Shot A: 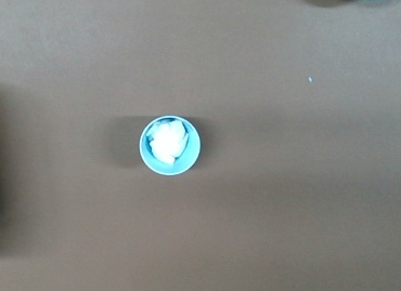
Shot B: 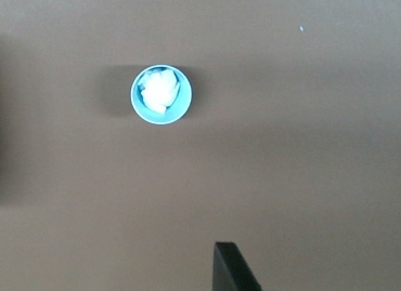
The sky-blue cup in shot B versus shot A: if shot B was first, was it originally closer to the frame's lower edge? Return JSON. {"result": "no"}
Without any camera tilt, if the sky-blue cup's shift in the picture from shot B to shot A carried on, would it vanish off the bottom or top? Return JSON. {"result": "bottom"}
